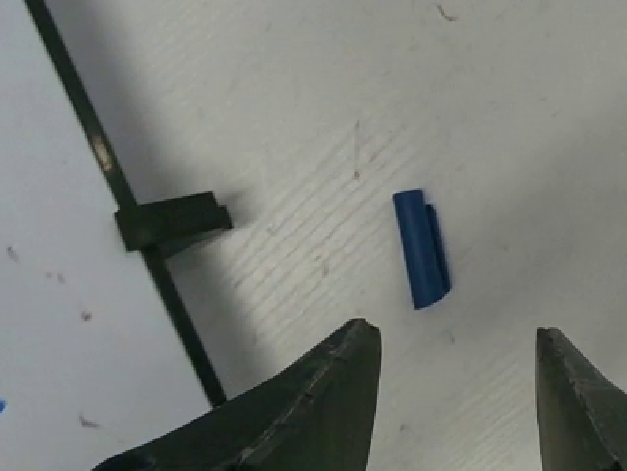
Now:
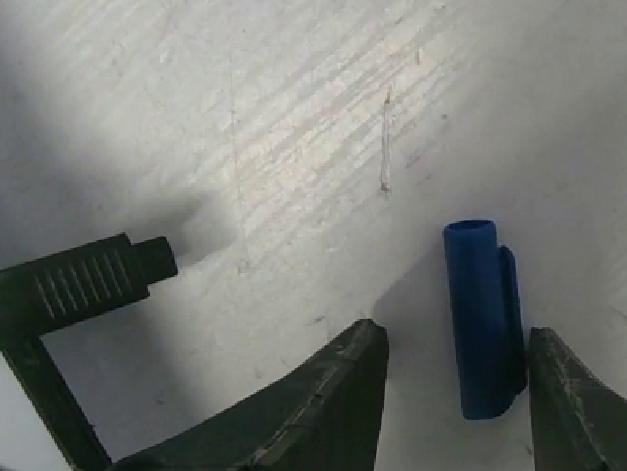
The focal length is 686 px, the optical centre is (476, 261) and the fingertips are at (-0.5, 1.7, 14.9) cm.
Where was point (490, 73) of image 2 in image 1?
[415, 107]
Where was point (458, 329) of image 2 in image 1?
[406, 255]
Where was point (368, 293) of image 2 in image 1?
[349, 238]
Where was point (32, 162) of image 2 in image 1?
[146, 165]
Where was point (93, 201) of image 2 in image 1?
[183, 187]
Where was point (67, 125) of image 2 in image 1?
[170, 144]
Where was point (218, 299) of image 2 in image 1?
[255, 248]
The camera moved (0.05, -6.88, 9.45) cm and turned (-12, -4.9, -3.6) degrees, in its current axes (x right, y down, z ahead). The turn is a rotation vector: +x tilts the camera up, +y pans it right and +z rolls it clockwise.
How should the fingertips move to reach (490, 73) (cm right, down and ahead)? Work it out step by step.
Same point in image 1: (415, 107)
Lens distortion: small
Without the rotation = (415, 107) rotated by (12, 4.9, 3.6) degrees = (487, -55)
Parallax in y = -55 - 73 = -128 px
Pixels from centre = -55 - 261 = -316 px
Depth = (focal length * move down - pixels from centre * move ahead) / parallax = (686 * (-6.88) - (-316) * 9.45) / (-128) = (-4719.68 - (-2986.2)) / (-128) = -1733.48 / (-128) = 13.5 cm
Right of the camera = (x - centre x) * depth / focal length = (490 - 476) * 13.5 / 686 = 0.3 cm
Down from the camera = (y - centre y) * depth / focal length = (73 - 261) * 13.5 / 686 = -3.7 cm
From the fingertips = (right, down, depth) - fingertips = (0.3, -3.7, 13.5) - (-0.5, 1.7, 14.9) = (0.8, -5.4, -1.4) cm
Between the fingers? no
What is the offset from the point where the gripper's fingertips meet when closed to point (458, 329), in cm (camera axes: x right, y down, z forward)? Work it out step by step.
Same point in image 1: (406, 255)
Lens distortion: small
Without the rotation = (406, 255) rotated by (12, 4.9, 3.6) degrees = (469, 107)
Parallax in y = 107 - 329 = -222 px
Pixels from centre = 107 - 261 = -154 px
Depth = (focal length * move down - pixels from centre * move ahead) / parallax = (686 * (-6.88) - (-154) * 9.45) / (-222) = (-4719.68 - (-1455.3)) / (-222) = -3264.38 / (-222) = 14.7 cm
Right of the camera = (x - centre x) * depth / focal length = (458 - 476) * 14.7 / 686 = -0.4 cm
Down from the camera = (y - centre y) * depth / focal length = (329 - 261) * 14.7 / 686 = 1.5 cm
From the fingertips = (right, down, depth) - fingertips = (-0.4, 1.5, 14.7) - (-0.5, 1.7, 14.9) = (0.1, -0.2, -0.2) cm
Between the fingers? yes
